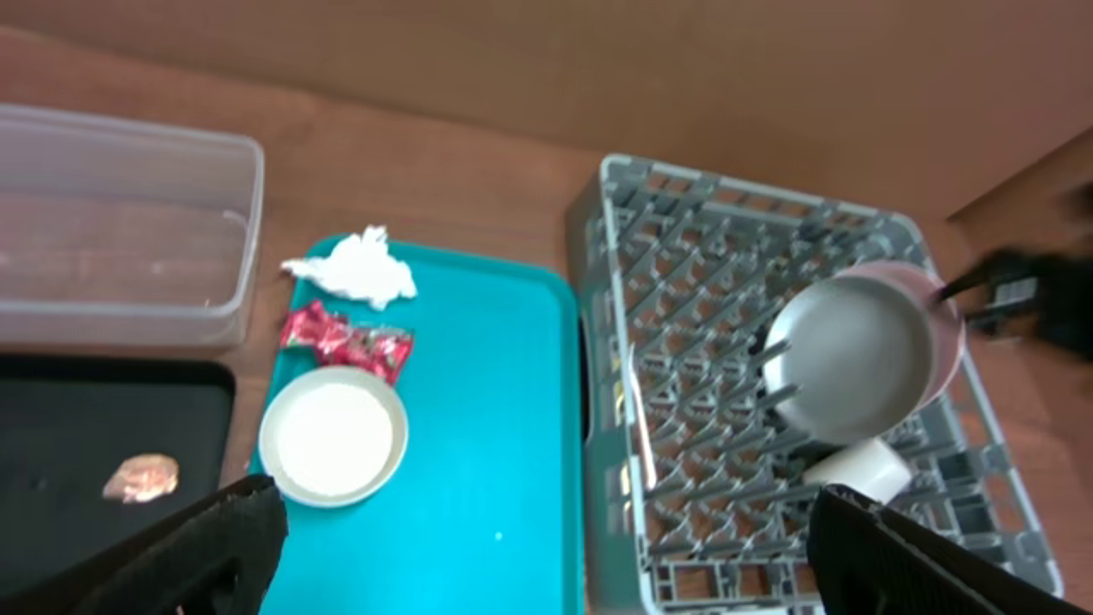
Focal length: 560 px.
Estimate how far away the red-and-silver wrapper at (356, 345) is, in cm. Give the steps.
True span ≈ 11.3 cm
Edges: (287, 322), (404, 361)
Apparent span = √((404 − 287)² + (361 − 322)²) = 123 px
Distance from the camera = focal length × true span ÷ apparent span = 560 × 11.3 ÷ 123 = 51.4 cm
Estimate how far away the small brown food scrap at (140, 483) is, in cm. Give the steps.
True span ≈ 3.8 cm
Edges: (140, 455), (140, 503)
Apparent span = 503 − 455 = 48 px
Distance from the camera = focal length × true span ÷ apparent span = 560 × 3.8 ÷ 48 = 44.3 cm
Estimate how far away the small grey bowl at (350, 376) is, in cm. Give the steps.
True span ≈ 12.0 cm
Edges: (284, 388), (381, 484)
Apparent span = √((381 − 284)² + (484 − 388)²) = 136 px
Distance from the camera = focal length × true span ÷ apparent span = 560 × 12.0 ÷ 136 = 49.4 cm
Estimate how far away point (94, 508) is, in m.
0.435
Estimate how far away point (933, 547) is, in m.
0.070
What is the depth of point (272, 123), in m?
0.652
